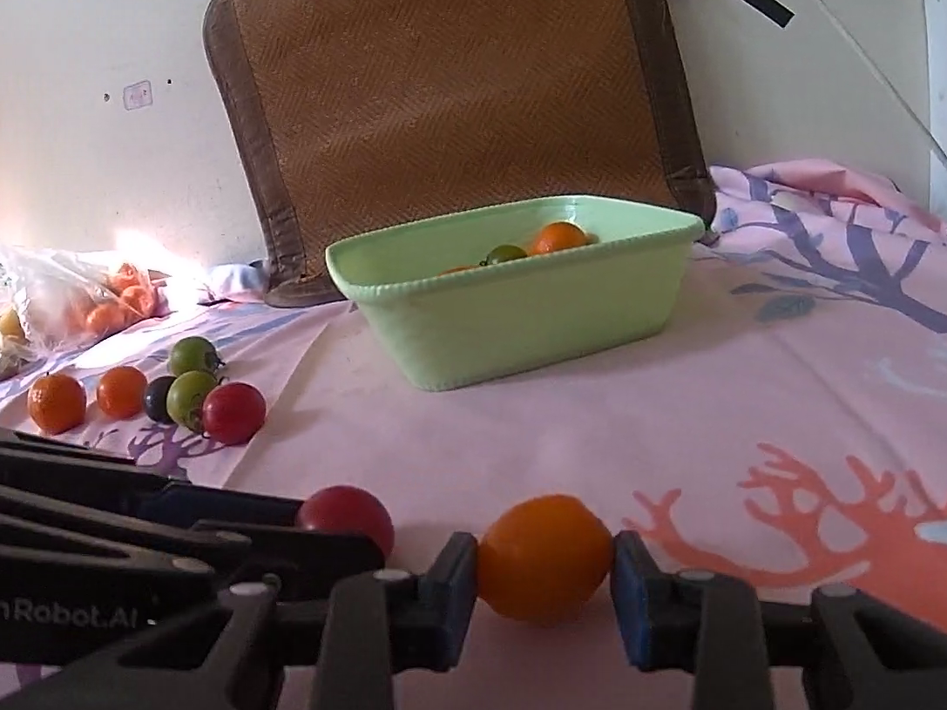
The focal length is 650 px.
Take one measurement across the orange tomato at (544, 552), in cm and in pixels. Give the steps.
Physical size ≈ 3.0 cm
Endpoints: (544, 495), (544, 626)
Apparent size = 626 − 495 = 131 px
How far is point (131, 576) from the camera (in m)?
0.090
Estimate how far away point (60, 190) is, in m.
0.520
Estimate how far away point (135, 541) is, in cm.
10.6
